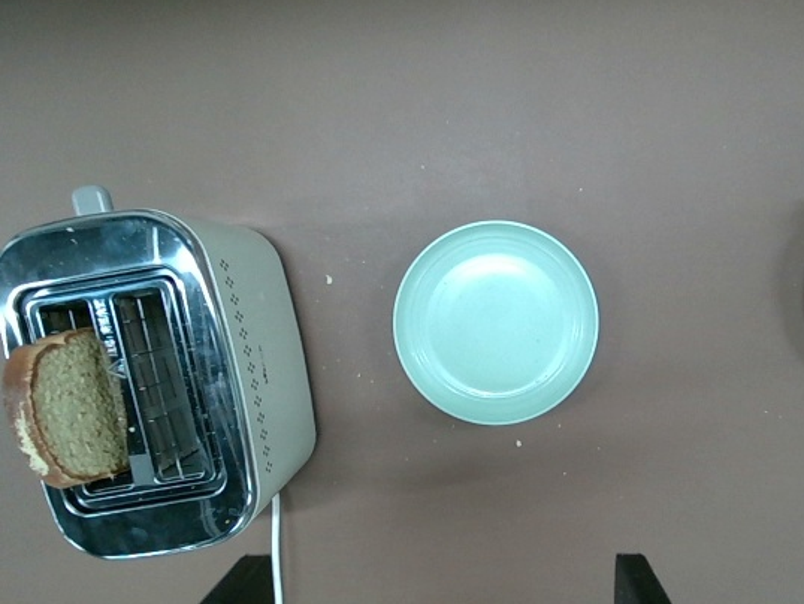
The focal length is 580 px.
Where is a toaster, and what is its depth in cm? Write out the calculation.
Location: (184, 299)
Edge pixels: (119, 210), (203, 545)
Size in the image = sqrt((203 - 119)^2 + (545 - 210)^2) = 345 px
Physical size: about 24.7 cm
Distance = focal length * physical size / size in the image = 580 * 24.7 / 345 = 41.5 cm
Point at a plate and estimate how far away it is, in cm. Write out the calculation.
Location: (496, 304)
Edge pixels: (393, 322), (598, 322)
Size in the image = 598 - 393 = 205 px
Physical size: about 20.0 cm
Distance = focal length * physical size / size in the image = 580 * 20.0 / 205 = 56.6 cm
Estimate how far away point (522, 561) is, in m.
0.619
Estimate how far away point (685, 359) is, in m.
0.592
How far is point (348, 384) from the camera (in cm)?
59.4
